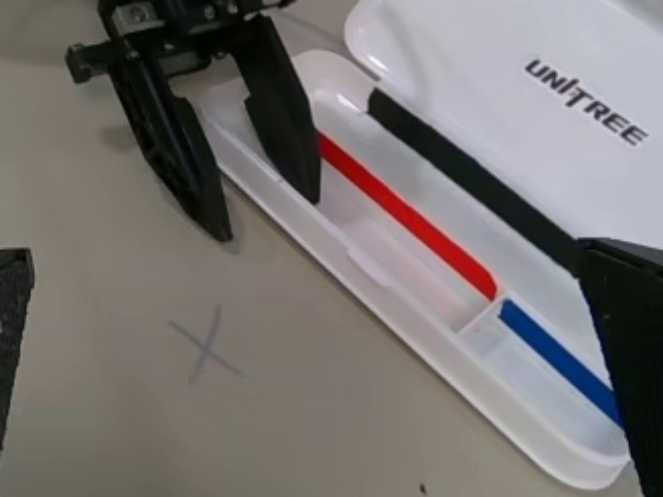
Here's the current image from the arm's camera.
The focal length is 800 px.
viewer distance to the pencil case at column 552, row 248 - 12 in
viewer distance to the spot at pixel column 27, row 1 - 14 in
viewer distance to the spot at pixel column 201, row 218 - 11 in
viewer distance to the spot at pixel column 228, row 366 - 10 in
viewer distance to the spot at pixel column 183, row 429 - 9 in
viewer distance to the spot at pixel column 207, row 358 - 10 in
